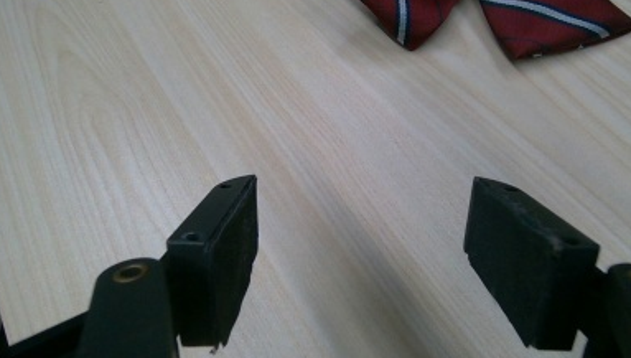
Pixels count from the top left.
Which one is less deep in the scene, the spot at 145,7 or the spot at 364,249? The spot at 364,249
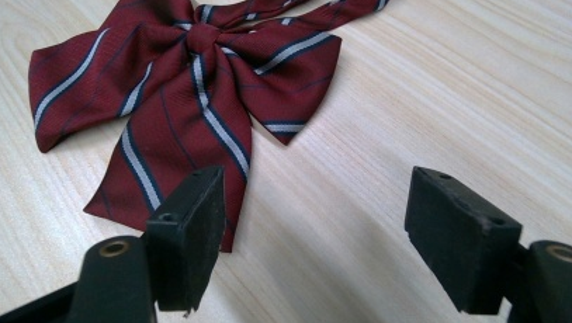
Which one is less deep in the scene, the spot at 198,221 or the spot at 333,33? The spot at 198,221
